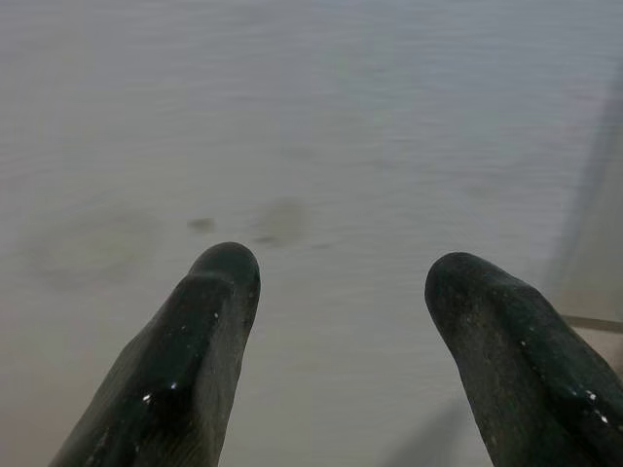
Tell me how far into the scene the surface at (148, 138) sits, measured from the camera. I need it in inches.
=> The camera is 7.8 inches from the surface at (148, 138).
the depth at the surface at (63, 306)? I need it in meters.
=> It's 0.234 meters away.
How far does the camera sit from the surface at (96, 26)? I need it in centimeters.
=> Somewhere near 17.9 centimeters.
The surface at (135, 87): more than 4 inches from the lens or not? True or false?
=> True.
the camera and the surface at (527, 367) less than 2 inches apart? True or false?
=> False.
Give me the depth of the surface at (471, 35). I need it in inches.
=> That's 6.9 inches.
